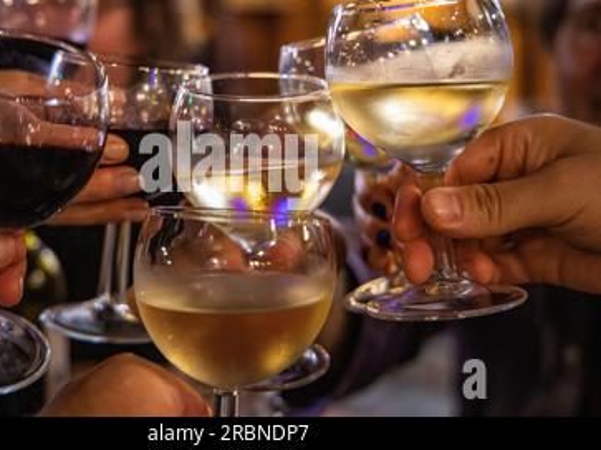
(1) What's the range from the camera to the glass of white wine at x=426, y=110? Reply in plain English.
Solution: Around 528 millimetres.
(2) How far into the scene is the glass rim at x=10, y=35, counting from the camera? Reply in plain English.
Solution: 533 millimetres.
(3) For point x=408, y=7 and the white wine at x=234, y=321, how much farther from the camera is the first? Reply in plain English.
Solution: 75 millimetres.
(4) What is the direct line distance between the glass of white wine at x=426, y=110 and the glass rim at x=10, y=35? Reply in plain English.
Solution: About 175 millimetres apart.
(5) How far from the camera would you say the red wine at x=2, y=181 is? Reply in plain English.
Solution: Around 493 millimetres.
(6) point x=432, y=260 further than 290 millimetres from cam
(yes/no)
Solution: yes
